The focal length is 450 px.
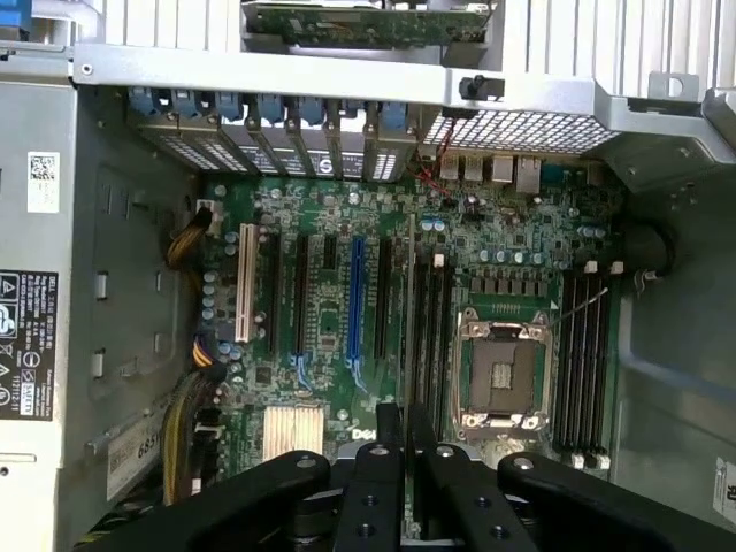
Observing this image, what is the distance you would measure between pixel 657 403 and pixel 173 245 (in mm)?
335

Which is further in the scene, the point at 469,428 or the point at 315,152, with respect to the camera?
the point at 469,428

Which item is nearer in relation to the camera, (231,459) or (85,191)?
(85,191)

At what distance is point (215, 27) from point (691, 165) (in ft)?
1.14

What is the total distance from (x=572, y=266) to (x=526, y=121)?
14.2 centimetres

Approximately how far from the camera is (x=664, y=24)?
0.37 meters

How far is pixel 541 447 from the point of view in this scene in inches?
13.77

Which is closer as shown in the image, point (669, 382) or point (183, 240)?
point (183, 240)

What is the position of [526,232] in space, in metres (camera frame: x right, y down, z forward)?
(0.123, -0.037, 0.349)

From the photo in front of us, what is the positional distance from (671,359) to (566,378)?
0.07 meters

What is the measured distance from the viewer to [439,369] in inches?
13.63

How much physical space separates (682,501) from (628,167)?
8.32 inches

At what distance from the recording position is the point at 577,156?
31.7cm

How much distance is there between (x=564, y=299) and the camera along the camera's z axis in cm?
34.9

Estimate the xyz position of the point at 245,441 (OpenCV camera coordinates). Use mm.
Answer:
(-93, 122, 345)

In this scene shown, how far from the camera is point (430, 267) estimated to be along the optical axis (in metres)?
0.34

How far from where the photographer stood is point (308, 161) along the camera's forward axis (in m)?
0.29

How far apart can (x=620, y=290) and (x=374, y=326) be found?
19.4 centimetres

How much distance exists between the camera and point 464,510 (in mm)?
81

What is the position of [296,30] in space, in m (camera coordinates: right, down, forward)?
(-0.049, -0.174, 0.311)

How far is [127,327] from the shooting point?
24.7 centimetres

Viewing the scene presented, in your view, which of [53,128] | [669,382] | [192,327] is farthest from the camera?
[192,327]

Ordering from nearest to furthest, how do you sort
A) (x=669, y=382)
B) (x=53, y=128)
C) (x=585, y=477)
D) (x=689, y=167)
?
(x=585, y=477), (x=53, y=128), (x=689, y=167), (x=669, y=382)
